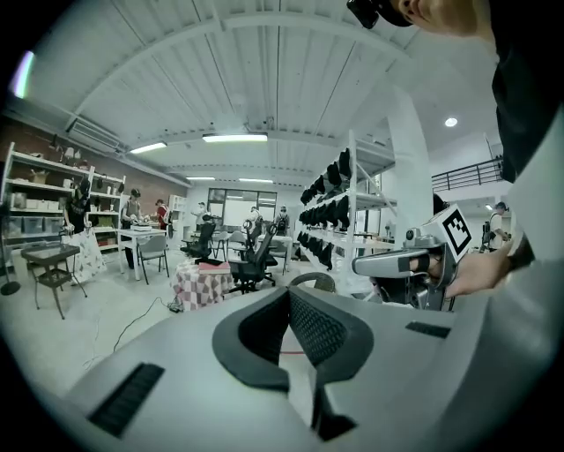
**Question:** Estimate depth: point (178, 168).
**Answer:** 11.5 feet

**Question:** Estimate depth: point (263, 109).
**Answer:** 5.4 feet

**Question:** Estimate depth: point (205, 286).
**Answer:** 3.0 feet

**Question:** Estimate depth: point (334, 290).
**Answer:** 3.3 feet

